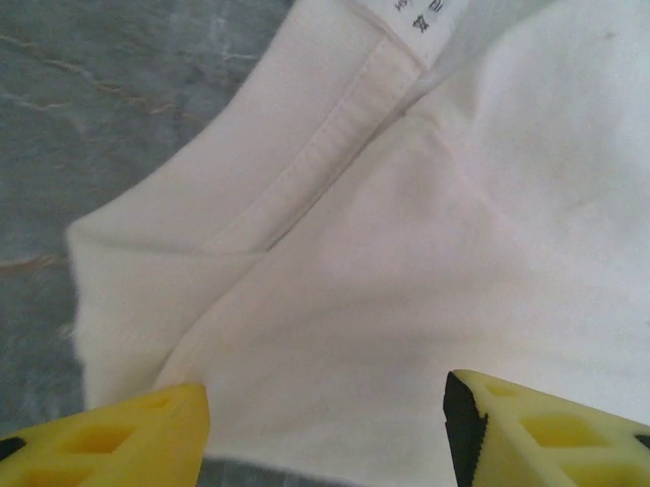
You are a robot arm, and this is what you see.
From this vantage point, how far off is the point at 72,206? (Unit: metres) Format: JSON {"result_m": 0.094}
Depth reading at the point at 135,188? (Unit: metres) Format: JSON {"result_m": 0.093}
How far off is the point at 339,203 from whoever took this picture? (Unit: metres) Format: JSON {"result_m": 0.096}
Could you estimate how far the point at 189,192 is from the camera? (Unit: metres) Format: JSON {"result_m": 0.094}
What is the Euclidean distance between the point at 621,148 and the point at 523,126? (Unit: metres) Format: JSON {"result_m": 0.025}
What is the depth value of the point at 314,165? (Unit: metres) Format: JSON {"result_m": 0.094}
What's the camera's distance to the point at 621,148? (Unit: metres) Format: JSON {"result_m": 0.096}
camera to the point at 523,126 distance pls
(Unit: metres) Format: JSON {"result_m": 0.093}
